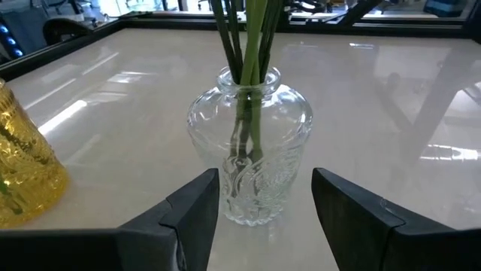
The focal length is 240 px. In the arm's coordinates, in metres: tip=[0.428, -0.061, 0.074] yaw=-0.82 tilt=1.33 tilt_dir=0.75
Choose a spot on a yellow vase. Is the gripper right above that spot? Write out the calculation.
Yellow vase: pixel (22, 173)
Going straight down, the gripper lands at: (260, 263)
Offset right in the picture: about -0.161 m
Offset up in the picture: about 0.042 m
Picture right, in the arm's axes = (cos(yaw), sin(yaw)) = (cos(-0.82), sin(-0.82)) = (0.682, -0.731)
Picture up, in the arm's axes = (-sin(yaw), cos(yaw)) = (0.731, 0.682)
Move = offset right * picture right + offset up * picture up = -0.161 * (0.682, -0.731) + 0.042 * (0.731, 0.682) = (-0.079, 0.146) m
Goal = tip + move = (0.428, -0.061) + (-0.079, 0.146) = (0.349, 0.085) m
Distance to move = sqrt((-0.079)^2 + 0.146^2) = 0.166 m
Lined up (within 0.02 m)? 0.166 >= 0.02, so no
